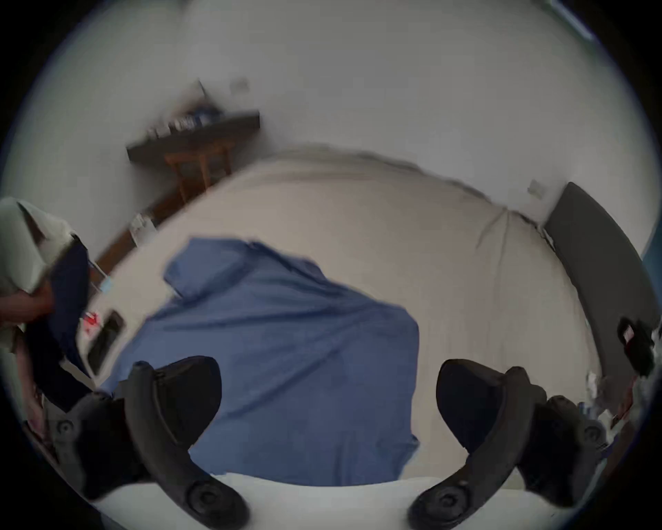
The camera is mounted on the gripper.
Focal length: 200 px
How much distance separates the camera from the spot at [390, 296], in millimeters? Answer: Around 391 millimeters
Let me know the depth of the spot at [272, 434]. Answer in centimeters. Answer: Around 19.9 centimeters
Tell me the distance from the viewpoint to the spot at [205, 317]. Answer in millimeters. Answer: Around 299 millimeters
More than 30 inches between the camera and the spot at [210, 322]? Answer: No
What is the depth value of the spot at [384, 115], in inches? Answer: Around 35.1 inches
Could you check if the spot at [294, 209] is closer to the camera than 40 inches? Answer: Yes
